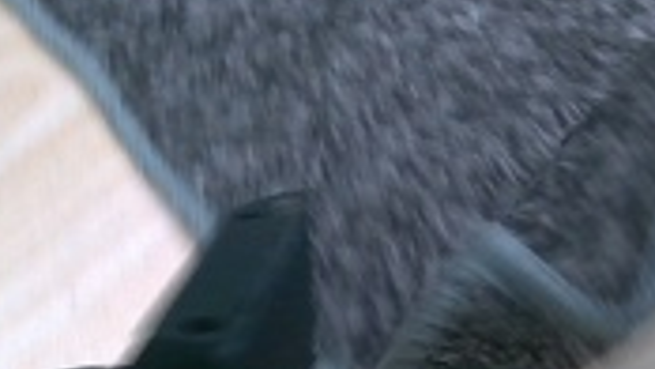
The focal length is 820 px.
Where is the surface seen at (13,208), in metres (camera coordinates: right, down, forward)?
(-0.061, 0.005, 0.170)

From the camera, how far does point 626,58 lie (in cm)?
16.9

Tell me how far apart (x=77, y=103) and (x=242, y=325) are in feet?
0.401

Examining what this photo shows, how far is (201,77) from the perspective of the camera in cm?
18.2

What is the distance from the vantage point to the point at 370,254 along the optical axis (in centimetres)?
14.9

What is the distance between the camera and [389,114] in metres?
0.170

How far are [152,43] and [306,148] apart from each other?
0.154ft

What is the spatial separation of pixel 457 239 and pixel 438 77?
0.136 feet

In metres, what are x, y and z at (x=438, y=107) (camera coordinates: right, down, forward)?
(0.024, -0.016, 0.169)

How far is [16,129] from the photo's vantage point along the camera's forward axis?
181 millimetres

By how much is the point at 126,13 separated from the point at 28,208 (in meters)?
0.052

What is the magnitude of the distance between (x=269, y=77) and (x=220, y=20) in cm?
2.1

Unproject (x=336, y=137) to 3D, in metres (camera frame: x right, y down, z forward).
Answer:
(0.003, -0.009, 0.169)

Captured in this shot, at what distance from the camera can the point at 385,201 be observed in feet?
0.519

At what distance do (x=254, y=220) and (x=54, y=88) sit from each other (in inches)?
4.17

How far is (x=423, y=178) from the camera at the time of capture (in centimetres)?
16.1

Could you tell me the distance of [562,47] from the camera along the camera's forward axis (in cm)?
17.3

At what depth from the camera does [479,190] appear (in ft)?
0.516
